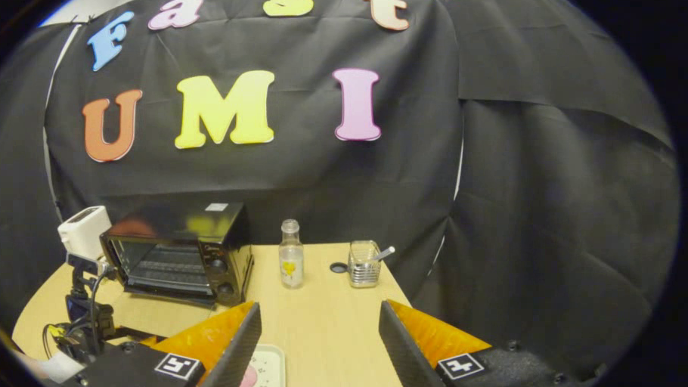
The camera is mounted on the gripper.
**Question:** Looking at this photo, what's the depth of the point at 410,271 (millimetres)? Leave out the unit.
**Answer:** 1045

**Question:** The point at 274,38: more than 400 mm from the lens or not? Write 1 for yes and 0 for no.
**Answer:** 1

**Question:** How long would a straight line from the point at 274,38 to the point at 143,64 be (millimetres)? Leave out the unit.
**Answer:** 527

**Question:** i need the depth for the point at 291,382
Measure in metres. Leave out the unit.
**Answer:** 0.278

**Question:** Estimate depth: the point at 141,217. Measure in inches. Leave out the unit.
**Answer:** 18.5

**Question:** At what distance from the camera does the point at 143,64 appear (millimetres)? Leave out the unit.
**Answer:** 544

